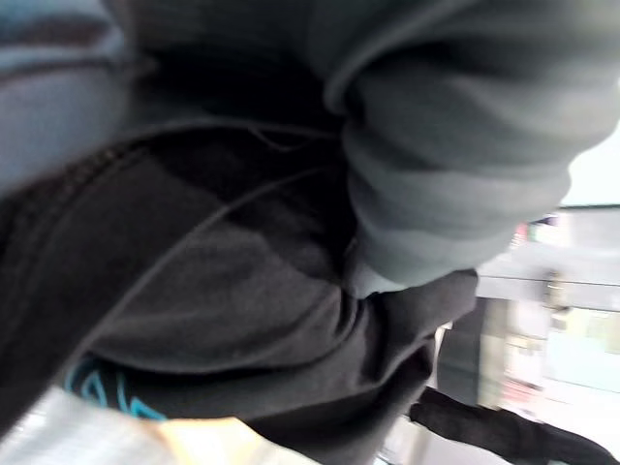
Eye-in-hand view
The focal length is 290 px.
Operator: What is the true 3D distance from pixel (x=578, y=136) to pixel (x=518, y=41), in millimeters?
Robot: 46 mm
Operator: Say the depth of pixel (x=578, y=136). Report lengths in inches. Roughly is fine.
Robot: 4 in
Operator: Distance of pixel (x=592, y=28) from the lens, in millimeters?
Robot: 80 mm
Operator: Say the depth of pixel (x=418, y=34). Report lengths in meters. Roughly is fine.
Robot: 0.09 m
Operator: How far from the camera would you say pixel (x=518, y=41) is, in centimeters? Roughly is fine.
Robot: 8 cm
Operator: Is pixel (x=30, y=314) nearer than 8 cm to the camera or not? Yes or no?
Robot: no
